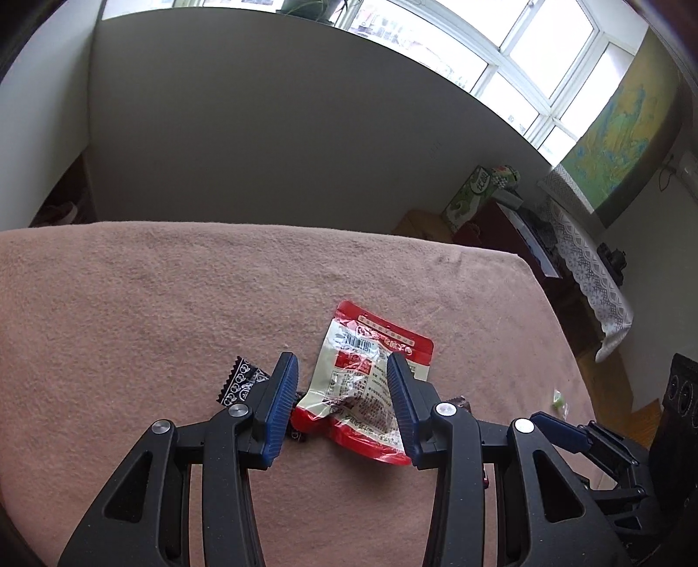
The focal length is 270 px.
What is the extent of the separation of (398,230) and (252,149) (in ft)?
1.82

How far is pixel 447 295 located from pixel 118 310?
268mm

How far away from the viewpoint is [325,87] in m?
0.46

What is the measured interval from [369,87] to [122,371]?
653mm

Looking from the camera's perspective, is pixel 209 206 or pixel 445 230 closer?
pixel 209 206

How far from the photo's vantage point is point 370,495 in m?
0.12

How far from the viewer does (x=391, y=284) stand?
22.3 centimetres

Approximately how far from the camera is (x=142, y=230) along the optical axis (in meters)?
0.16

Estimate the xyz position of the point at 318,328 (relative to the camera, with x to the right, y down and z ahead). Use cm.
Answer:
(-1.7, 2.5, 17.3)

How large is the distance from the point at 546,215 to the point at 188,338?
133.2 centimetres

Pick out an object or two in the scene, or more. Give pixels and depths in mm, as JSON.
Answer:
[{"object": "red-and-white foil pouch", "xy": [362, 384], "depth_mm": 145}, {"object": "pink cloth-covered table", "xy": [131, 305], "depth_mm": 127}]

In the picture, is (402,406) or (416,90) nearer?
(402,406)

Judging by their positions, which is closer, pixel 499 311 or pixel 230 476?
pixel 230 476

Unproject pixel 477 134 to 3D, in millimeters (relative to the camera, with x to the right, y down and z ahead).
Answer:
(398, -466, 633)

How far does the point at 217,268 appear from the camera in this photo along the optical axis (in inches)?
6.61

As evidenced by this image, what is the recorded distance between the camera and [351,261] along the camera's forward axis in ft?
0.73

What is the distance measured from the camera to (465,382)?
0.633 feet

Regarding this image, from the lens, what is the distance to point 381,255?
0.791 ft
